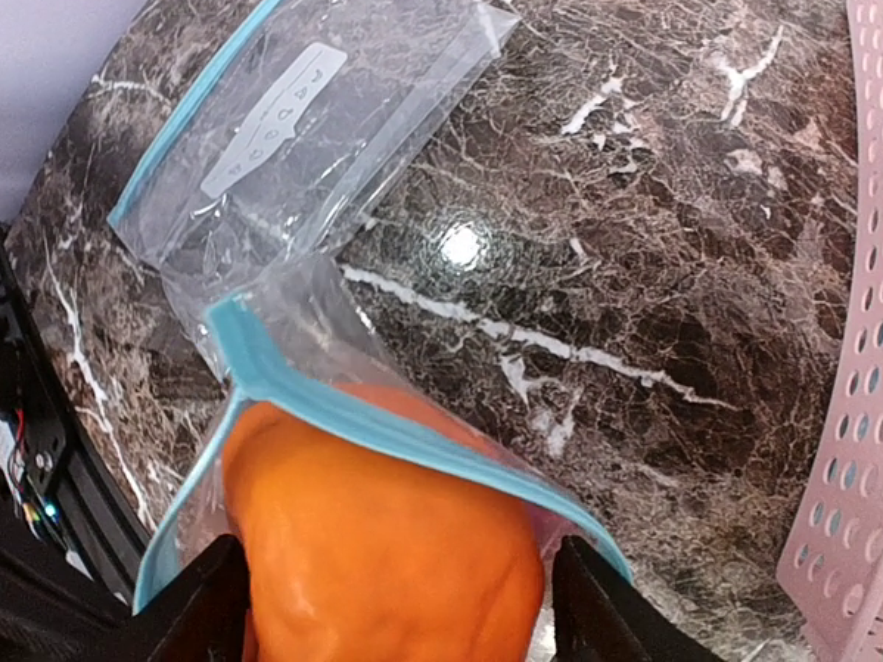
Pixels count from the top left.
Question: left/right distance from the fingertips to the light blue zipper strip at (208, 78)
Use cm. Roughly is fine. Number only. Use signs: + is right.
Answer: -13

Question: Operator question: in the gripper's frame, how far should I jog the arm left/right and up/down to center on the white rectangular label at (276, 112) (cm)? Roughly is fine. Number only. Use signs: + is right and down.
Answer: -7, -7

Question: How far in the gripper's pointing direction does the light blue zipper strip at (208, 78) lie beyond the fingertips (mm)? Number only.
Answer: 266

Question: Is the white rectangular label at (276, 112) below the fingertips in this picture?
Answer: no

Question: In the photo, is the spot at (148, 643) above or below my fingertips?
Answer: below

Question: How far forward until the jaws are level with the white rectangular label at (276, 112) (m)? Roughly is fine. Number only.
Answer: 0.22

